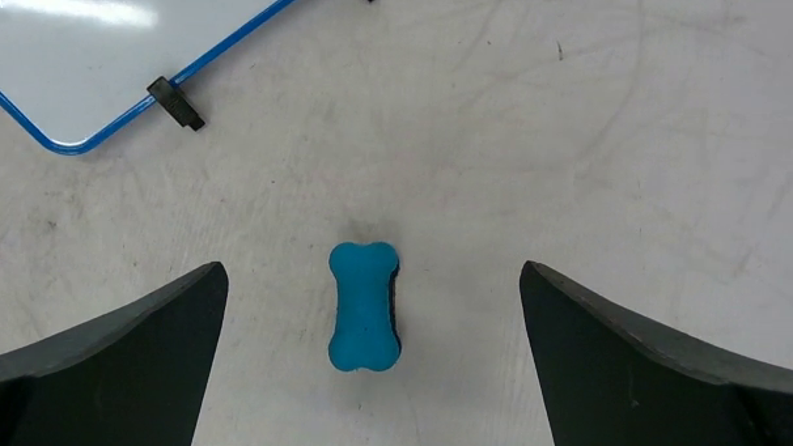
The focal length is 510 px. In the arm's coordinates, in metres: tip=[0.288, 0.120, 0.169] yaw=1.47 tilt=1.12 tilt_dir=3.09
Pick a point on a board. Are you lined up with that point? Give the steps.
Board: at (84, 3)
Going straight down, the gripper lands at: (403, 310)
Error right in the image ≈ -0.182 m
Error up in the image ≈ 0.176 m
Image right, in the arm's axes = (cos(yaw), sin(yaw)) = (cos(1.47), sin(1.47)) = (0.101, 0.995)
Image up, in the arm's axes = (-sin(yaw), cos(yaw)) = (-0.995, 0.101)
Move = error right × image right + error up × image up = -0.182 × (0.101, 0.995) + 0.176 × (-0.995, 0.101) = (-0.194, -0.163) m
Target = tip + move = (0.288, 0.120) + (-0.194, -0.163) = (0.094, -0.043) m
Distance to move = √((-0.194)² + (-0.163)²) = 0.253 m
Lined up (within 0.02 m)? 0.253 ≥ 0.02, so no
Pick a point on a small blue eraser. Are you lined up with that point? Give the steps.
Small blue eraser: at (364, 343)
Going straight down, the gripper lands at: (403, 310)
Error right in the image ≈ -0.021 m
Error up in the image ≈ -0.018 m
Image right, in the arm's axes = (cos(yaw), sin(yaw)) = (cos(1.47), sin(1.47)) = (0.101, 0.995)
Image up, in the arm's axes = (-sin(yaw), cos(yaw)) = (-0.995, 0.101)
Move = error right × image right + error up × image up = -0.021 × (0.101, 0.995) + (-0.018) × (-0.995, 0.101) = (0.016, -0.023) m
Target = tip + move = (0.288, 0.120) + (0.016, -0.023) = (0.304, 0.097) m
Distance to move = √(0.016² + (-0.023)²) = 0.028 m
Lined up (within 0.02 m)? 0.028 ≥ 0.02, so no
